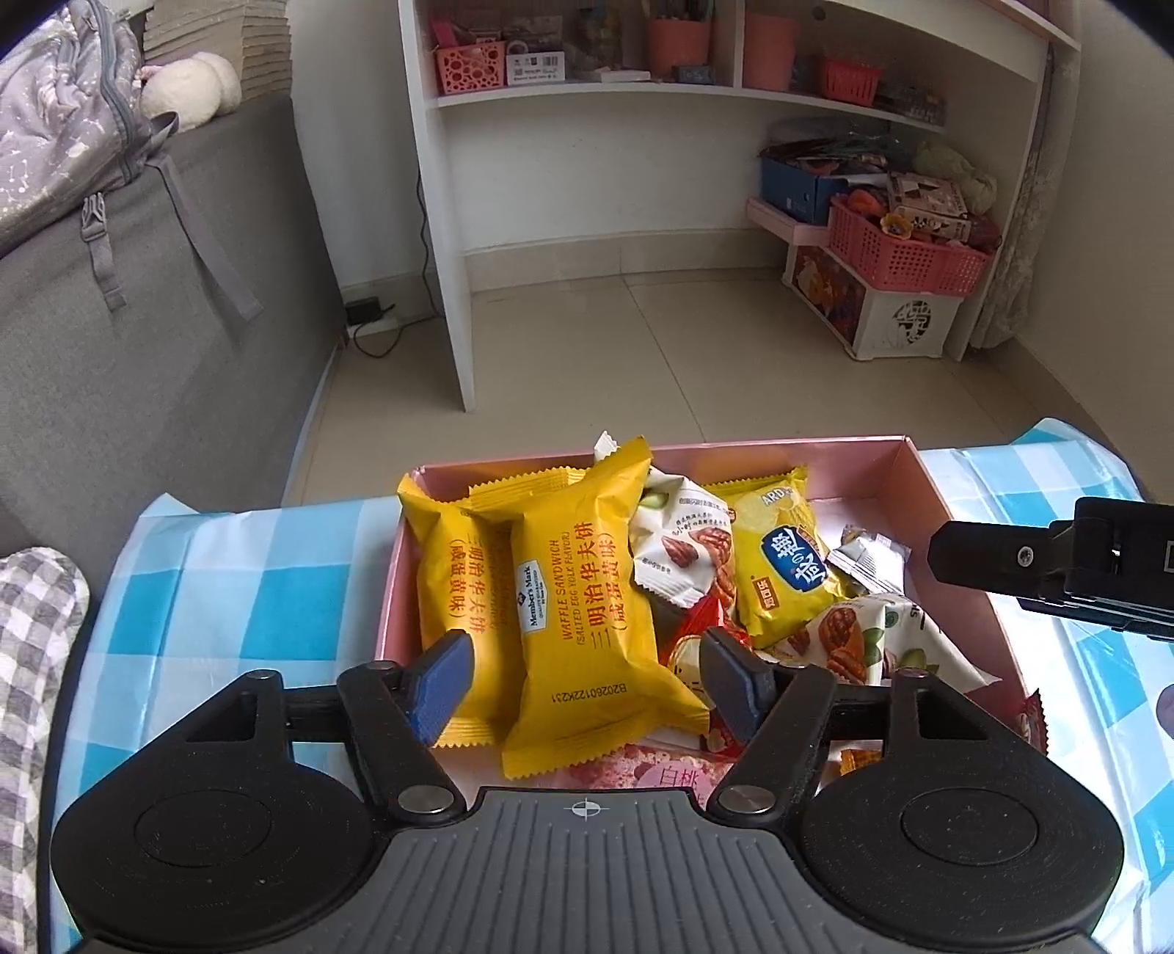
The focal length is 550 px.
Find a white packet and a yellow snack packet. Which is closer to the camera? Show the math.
White packet: pixel (679, 531), depth ≈ 21.2 cm
Yellow snack packet: pixel (596, 690), depth ≈ 17.1 cm
Comparison: 17.1 < 21.2
Closer to the camera: yellow snack packet
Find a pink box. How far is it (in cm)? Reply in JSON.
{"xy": [870, 481], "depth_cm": 27.1}
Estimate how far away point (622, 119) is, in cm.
87.1
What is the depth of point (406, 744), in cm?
7.3
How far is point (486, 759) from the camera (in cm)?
20.7
